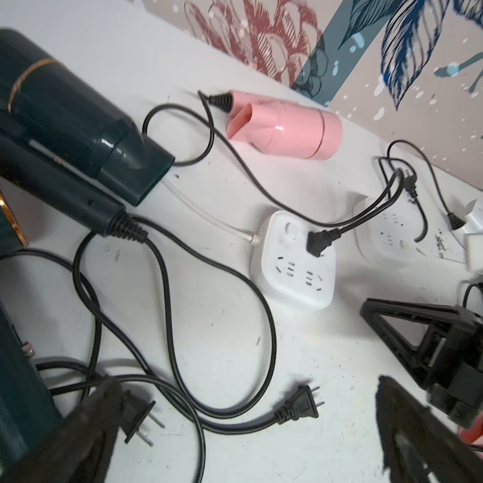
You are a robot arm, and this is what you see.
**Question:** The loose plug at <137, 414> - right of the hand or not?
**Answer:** No.

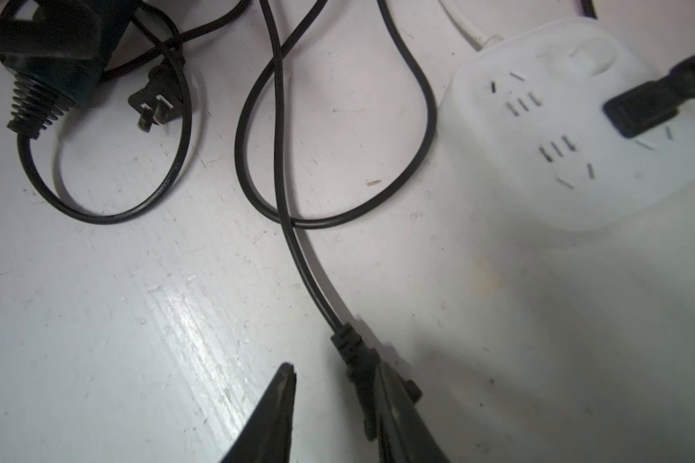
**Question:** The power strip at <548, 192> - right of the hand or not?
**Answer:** Yes.

